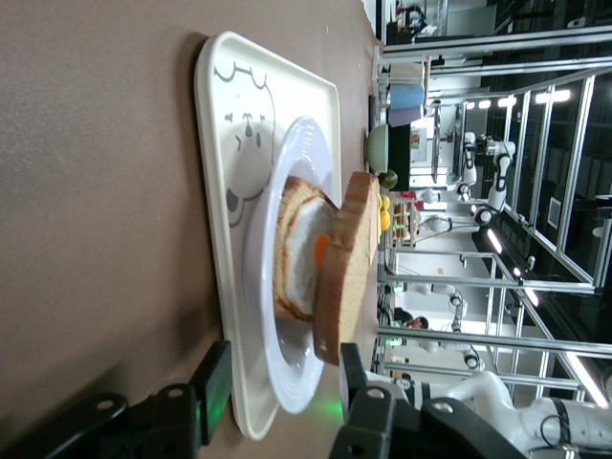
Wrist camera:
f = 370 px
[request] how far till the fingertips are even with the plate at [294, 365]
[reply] 10.3 centimeters
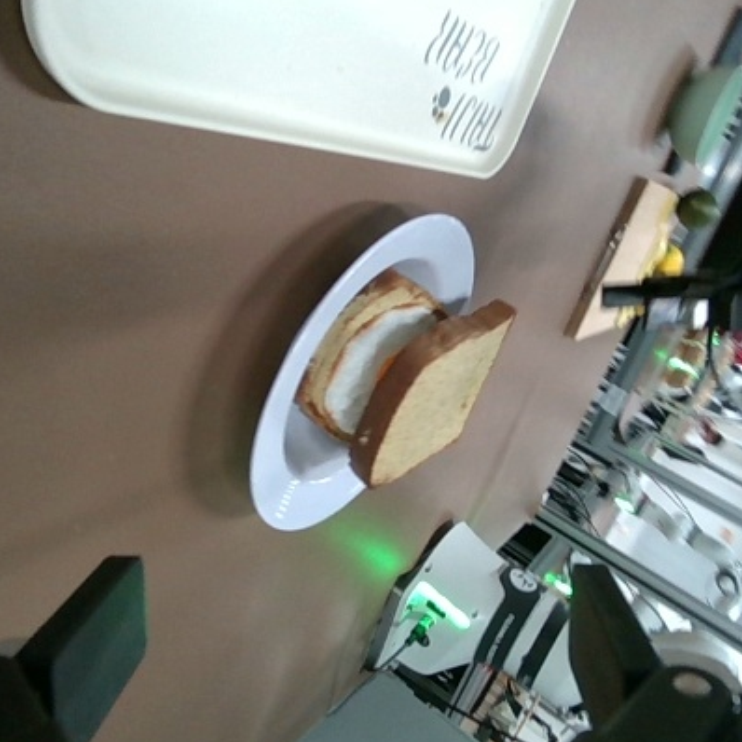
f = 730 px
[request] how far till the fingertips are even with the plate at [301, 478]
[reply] 27.7 centimeters
